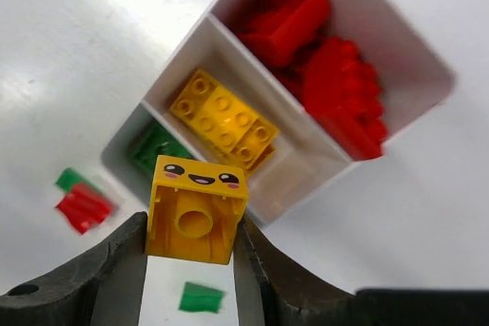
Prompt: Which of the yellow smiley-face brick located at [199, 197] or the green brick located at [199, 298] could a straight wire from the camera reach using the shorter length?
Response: the yellow smiley-face brick

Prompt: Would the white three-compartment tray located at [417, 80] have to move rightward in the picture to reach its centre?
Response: no

